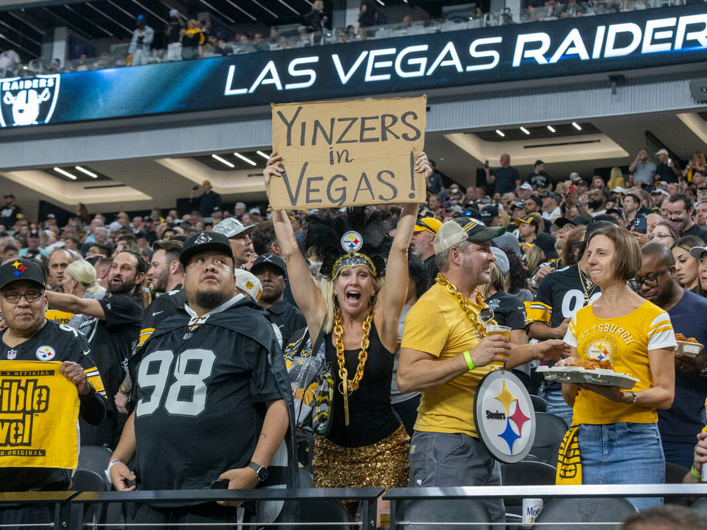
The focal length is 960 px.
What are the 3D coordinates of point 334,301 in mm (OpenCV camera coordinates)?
(-87, 168, 4415)

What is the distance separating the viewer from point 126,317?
601cm

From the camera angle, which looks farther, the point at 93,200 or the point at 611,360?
the point at 93,200

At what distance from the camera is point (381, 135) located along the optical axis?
4566 millimetres

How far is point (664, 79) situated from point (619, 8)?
162cm

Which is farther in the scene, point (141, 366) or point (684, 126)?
point (684, 126)

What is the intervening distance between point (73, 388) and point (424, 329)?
1.66 m

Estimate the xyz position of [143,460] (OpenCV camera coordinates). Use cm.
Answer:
(-82, 76, 374)

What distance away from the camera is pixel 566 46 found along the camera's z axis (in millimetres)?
18532

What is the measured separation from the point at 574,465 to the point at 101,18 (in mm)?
26773

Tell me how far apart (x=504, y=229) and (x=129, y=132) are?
20.5 m

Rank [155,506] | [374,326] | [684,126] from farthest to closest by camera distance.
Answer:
[684,126] → [374,326] → [155,506]

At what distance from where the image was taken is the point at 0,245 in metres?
15.7

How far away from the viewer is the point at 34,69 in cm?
2378

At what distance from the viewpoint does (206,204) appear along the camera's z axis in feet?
68.7

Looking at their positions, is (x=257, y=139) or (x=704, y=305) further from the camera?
(x=257, y=139)

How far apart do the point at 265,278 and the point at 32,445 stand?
7.31 ft

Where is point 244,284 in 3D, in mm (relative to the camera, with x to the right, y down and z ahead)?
(-605, 110, 5333)

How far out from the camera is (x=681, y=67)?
59.6 ft

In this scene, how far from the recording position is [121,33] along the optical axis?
29085mm

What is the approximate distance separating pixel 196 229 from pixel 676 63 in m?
9.39

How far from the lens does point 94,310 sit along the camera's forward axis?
232 inches

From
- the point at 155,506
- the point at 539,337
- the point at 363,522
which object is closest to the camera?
the point at 363,522
